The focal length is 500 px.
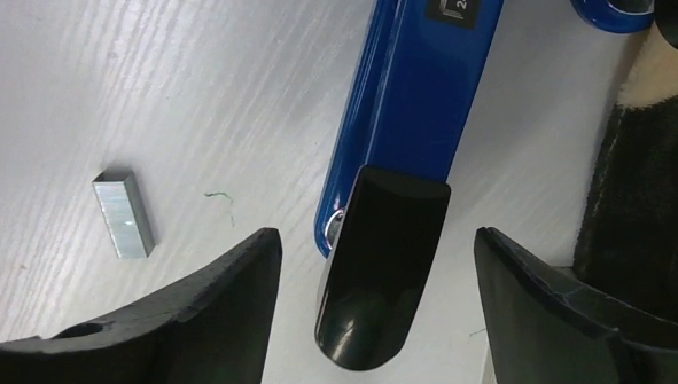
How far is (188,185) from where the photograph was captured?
0.199m

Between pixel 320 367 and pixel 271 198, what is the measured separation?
9.9 cm

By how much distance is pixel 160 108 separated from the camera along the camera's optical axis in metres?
0.183

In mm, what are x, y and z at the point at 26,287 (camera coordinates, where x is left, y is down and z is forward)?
(138, 42, 232)

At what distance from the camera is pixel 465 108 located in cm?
12.5

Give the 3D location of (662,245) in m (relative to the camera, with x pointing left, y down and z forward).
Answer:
(-0.126, 0.021, 0.183)

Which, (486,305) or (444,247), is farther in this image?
(444,247)

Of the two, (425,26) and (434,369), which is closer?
(425,26)

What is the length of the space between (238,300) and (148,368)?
0.129ft

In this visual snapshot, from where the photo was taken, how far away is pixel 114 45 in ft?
0.564

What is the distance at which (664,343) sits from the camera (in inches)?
2.42

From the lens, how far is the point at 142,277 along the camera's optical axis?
0.225 metres

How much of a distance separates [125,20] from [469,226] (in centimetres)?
14.6

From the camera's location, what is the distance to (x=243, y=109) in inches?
7.12

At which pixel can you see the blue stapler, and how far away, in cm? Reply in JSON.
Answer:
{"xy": [420, 76], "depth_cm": 12.2}

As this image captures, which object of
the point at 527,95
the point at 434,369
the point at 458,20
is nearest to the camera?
the point at 458,20

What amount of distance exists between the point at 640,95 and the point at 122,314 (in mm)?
164

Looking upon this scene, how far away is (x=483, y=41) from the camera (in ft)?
0.393
